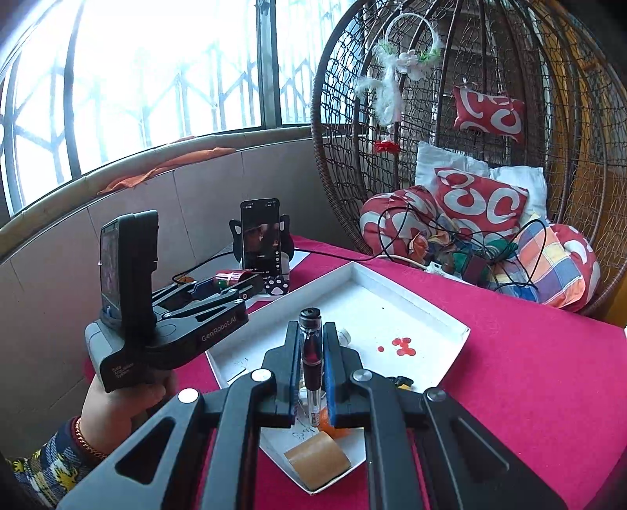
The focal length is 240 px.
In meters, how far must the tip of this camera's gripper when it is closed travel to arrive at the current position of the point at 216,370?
0.231

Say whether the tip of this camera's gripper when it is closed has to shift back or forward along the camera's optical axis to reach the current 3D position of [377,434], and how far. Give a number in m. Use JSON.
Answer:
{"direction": "back", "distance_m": 0.081}

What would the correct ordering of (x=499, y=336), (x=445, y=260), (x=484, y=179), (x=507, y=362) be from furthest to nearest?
(x=484, y=179), (x=445, y=260), (x=499, y=336), (x=507, y=362)

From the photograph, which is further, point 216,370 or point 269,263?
point 269,263

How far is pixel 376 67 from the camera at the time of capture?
0.549 meters

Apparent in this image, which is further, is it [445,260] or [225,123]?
[225,123]

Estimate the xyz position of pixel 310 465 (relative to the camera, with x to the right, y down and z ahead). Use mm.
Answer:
(0, 183, 164)

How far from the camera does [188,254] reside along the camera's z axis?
508 millimetres

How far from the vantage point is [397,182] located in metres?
0.811

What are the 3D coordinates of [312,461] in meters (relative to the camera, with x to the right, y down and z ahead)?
(0.001, 0.181, 0.167)

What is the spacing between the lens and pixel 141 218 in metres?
0.113

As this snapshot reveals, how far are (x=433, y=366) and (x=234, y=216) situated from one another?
55.3 centimetres

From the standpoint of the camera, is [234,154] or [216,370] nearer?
[216,370]

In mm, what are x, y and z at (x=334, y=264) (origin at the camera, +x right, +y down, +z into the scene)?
(50, -1, 522)

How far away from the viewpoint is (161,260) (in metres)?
0.452

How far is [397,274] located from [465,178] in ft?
1.797

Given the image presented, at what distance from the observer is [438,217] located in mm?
723

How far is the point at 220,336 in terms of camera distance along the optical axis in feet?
0.513

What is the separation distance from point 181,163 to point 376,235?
470 millimetres

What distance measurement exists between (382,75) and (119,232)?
2.396ft

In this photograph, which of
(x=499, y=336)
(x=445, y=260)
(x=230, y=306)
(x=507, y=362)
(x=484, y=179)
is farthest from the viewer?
(x=484, y=179)

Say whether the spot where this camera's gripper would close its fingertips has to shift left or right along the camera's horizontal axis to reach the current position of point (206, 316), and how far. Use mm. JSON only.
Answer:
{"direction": "left", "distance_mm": 79}

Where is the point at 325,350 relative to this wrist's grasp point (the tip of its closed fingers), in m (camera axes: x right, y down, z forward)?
(0.005, 0.000, -0.032)

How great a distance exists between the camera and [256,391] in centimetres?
6.8

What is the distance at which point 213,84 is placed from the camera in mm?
598

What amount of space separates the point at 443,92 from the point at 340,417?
1100 millimetres

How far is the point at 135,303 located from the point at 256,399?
0.101 meters
